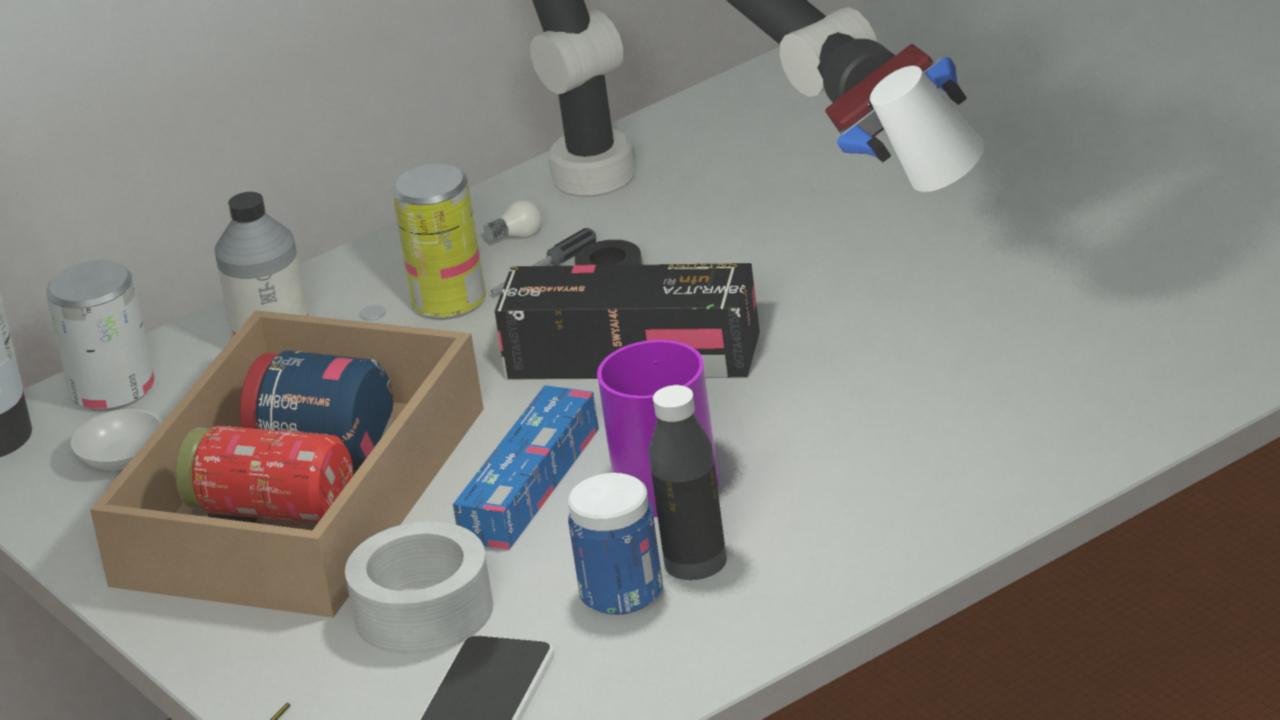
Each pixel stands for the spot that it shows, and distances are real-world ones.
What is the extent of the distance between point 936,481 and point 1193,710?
2.779ft

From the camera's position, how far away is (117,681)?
160.69 inches

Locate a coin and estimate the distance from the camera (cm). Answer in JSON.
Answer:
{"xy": [372, 312], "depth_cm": 351.9}

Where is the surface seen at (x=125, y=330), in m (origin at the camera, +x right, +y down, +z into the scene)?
(-0.434, -0.025, 3.404)

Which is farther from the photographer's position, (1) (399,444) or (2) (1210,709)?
(2) (1210,709)

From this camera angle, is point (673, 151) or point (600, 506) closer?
point (600, 506)

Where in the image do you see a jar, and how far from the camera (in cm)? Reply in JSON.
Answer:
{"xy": [262, 472], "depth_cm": 316.7}

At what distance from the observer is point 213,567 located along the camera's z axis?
10.355 feet

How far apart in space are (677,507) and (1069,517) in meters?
0.308

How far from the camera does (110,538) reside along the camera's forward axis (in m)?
3.180

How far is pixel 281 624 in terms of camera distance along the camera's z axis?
10.298 ft

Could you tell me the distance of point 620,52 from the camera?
360.4cm

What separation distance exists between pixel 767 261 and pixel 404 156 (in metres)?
0.643

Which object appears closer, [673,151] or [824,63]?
[824,63]

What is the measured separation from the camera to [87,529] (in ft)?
10.777

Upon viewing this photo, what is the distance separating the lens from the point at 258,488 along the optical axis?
317.0cm

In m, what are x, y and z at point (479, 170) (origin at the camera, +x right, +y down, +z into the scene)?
(-0.163, -0.193, 4.109)

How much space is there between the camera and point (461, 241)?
3462mm

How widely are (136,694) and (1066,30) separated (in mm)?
1159
